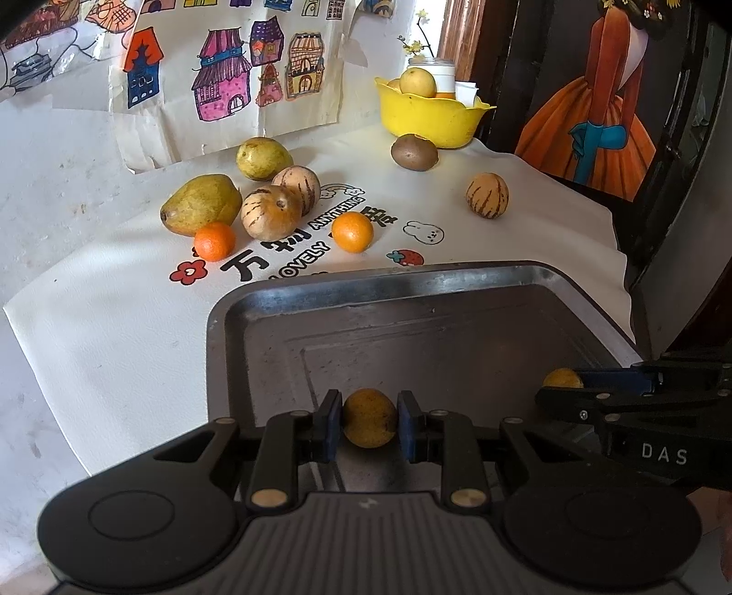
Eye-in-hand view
Along the camera's viewing axis, the spot at pixel 349,28 is 15 inches out.
The spot at pixel 250,406 and the spot at pixel 393,343 differ in depth, and the closer of them is the spot at pixel 250,406.
The depth of the spot at pixel 255,105 is 13 inches.
From the camera's viewpoint, the farther of the spot at pixel 233,328 and the spot at pixel 151,498 is the spot at pixel 233,328.
In the real scene, the spot at pixel 349,28 and the spot at pixel 250,406 are separated by 22 inches, point to point.
The range from the camera to the spot at pixel 226,338 is 7 inches.
